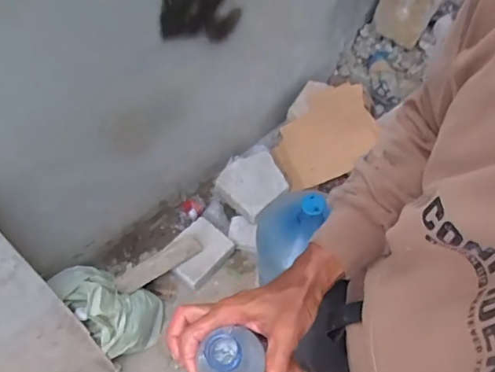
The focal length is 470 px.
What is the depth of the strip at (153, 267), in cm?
150.9
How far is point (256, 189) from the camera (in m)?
1.58
